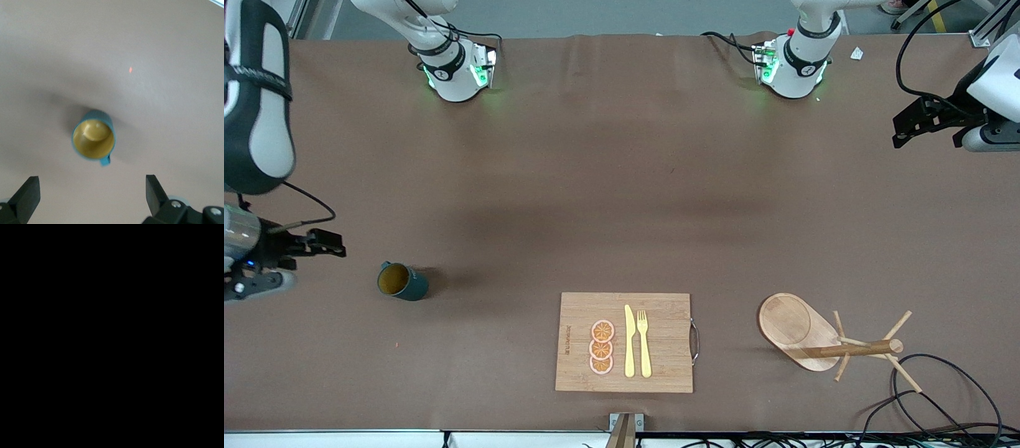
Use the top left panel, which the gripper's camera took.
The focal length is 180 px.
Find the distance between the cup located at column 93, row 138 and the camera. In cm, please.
41.6cm.
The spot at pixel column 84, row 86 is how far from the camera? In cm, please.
39.5cm.
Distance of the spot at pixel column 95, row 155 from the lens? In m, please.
0.363m.
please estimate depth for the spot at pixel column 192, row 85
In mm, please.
399mm.
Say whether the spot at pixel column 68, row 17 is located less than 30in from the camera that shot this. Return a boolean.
True
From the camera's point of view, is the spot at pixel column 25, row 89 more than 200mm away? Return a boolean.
True
